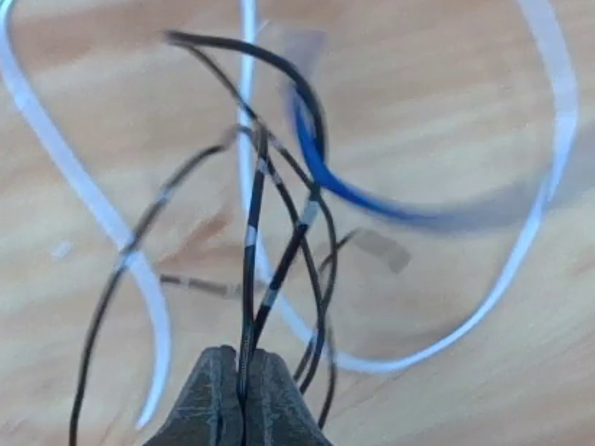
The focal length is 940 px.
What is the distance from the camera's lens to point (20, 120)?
242mm

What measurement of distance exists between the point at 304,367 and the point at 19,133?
0.313ft

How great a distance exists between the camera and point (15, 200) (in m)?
0.237

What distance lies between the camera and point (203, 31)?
0.849 ft

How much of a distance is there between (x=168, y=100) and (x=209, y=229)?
0.120ft

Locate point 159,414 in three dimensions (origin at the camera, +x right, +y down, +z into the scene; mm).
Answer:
(-35, 48, 233)

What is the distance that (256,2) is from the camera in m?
0.264

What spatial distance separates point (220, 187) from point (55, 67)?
0.054m

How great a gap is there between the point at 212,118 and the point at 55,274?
59 mm

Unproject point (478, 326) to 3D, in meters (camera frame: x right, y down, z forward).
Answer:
(0.049, 0.028, 0.257)

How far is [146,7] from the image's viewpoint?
0.257 m

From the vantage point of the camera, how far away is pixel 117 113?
248mm

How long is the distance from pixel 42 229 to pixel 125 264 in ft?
0.074

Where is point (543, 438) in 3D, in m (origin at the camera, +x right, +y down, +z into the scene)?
(0.066, 0.058, 0.254)

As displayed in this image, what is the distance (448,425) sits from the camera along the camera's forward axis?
0.817 ft

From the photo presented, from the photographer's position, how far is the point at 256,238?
9.79 inches

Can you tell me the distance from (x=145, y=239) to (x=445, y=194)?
8.4 cm

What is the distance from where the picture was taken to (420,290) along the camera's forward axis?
25.6 cm
